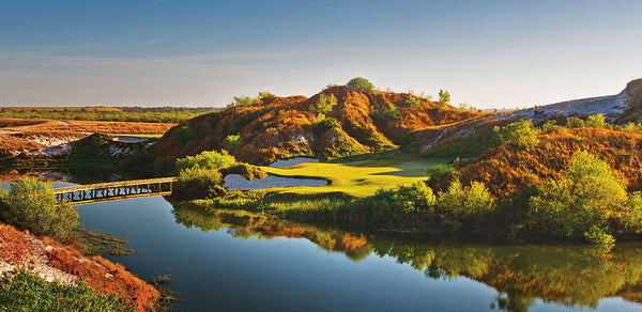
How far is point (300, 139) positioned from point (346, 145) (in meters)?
7.45

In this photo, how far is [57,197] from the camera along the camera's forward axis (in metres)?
39.0

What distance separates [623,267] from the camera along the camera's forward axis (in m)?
22.0

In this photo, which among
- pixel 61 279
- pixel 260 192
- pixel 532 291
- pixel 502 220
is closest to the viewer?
pixel 61 279

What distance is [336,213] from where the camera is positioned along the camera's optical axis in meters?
31.1

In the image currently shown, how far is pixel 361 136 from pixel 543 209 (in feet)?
156

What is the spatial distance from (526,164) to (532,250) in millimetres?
7741

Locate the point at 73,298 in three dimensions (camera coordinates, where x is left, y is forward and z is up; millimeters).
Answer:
(8101, 14281, -4671)

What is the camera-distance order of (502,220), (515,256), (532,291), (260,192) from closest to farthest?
(532,291) < (515,256) < (502,220) < (260,192)

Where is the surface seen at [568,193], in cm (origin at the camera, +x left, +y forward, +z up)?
(-1522, 2683, -233)

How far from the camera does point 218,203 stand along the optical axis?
36750 millimetres

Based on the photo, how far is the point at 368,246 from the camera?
2581 centimetres

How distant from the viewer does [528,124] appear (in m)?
32.5

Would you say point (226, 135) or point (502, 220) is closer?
point (502, 220)

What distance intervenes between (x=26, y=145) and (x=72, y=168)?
55.1 feet

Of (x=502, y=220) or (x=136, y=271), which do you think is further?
(x=502, y=220)

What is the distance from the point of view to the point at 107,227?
95.1 feet

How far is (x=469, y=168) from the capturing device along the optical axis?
30688 mm

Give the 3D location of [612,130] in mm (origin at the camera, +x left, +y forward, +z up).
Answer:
(-21867, 32750, 1886)

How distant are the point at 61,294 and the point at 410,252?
55.9 feet

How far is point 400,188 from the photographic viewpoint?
3011 cm

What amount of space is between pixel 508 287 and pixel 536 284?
54.8 inches
